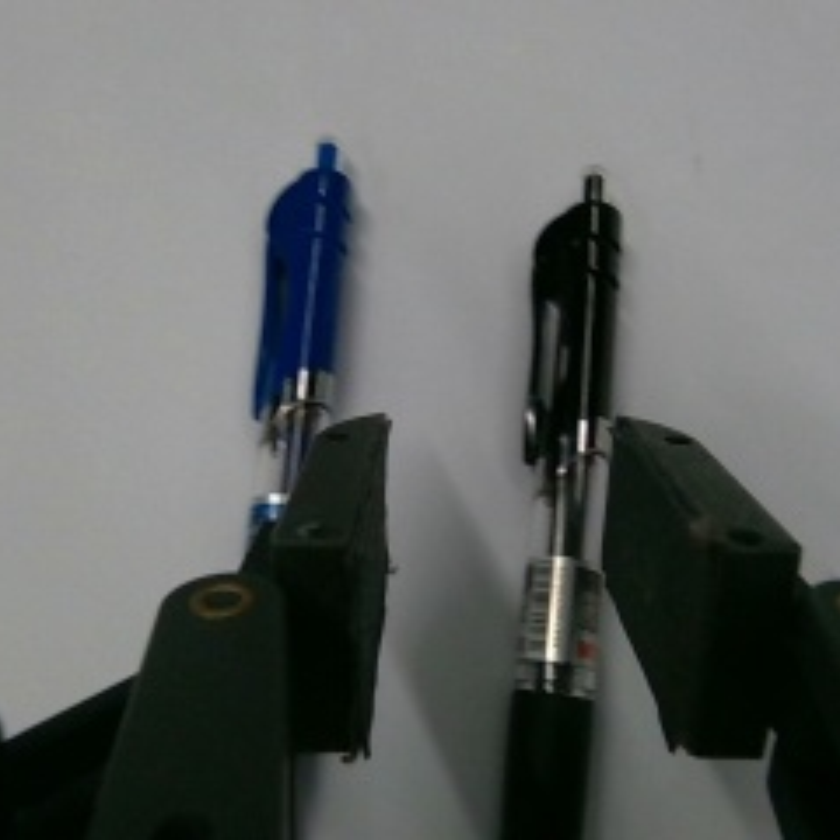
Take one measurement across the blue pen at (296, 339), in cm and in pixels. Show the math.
Real span: about 1.3 cm
Edge pixels: (261, 337), (335, 343)
Span in pixels = sqrt((335 - 261)^2 + (343 - 337)^2) = 74 px
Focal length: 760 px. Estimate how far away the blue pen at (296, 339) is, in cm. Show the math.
Distance from the camera = focal length * real span / span in pixels = 760 * 1.3 / 74 = 13.4 cm
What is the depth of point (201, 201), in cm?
15.9
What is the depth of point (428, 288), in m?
0.146
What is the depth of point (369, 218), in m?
0.154
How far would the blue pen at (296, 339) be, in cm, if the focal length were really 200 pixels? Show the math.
Distance from the camera = focal length * real span / span in pixels = 200 * 1.3 / 74 = 3.5 cm
